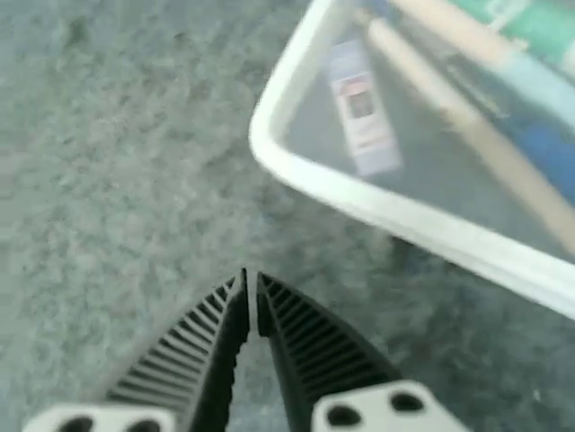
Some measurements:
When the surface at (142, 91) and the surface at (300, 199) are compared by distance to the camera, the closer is the surface at (300, 199).
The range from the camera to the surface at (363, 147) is 7 inches.
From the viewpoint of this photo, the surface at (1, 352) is 8 inches away.
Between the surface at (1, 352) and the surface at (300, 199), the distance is 6 inches.
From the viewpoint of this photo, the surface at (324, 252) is 7 inches away.
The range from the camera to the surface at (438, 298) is 6 inches.
